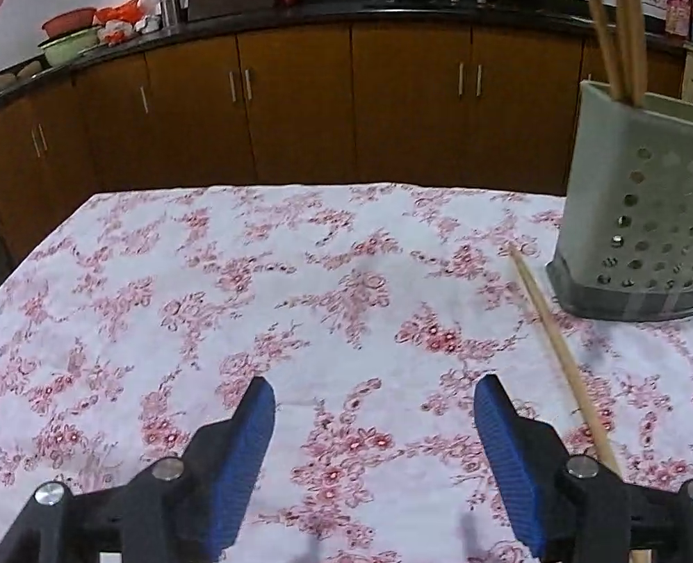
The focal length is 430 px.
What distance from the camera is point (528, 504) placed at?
71mm

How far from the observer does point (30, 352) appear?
0.847ft

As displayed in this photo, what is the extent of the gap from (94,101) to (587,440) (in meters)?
1.877

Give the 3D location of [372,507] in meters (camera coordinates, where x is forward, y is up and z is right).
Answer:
(0.175, -0.103, 0.011)

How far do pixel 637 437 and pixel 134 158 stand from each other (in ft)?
6.000

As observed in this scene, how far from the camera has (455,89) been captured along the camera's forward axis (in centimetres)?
126.9

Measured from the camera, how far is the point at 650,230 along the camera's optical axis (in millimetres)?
210

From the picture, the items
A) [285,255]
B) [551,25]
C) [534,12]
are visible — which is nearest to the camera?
[285,255]

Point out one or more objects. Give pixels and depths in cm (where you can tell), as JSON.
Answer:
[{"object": "kitchen counter", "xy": [308, 2]}, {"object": "grey-green perforated holder", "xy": [641, 217], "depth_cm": 20.7}]

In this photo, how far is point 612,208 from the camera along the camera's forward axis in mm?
211

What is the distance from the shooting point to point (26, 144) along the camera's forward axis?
46.52 inches

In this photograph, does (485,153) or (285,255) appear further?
(485,153)

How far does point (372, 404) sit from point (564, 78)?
1.394 metres

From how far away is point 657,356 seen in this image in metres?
0.222

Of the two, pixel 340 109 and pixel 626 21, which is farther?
pixel 340 109

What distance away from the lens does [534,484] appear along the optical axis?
72 mm

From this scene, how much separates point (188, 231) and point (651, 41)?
60.54 inches

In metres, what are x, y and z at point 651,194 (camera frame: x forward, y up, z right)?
(0.196, 0.051, 0.174)
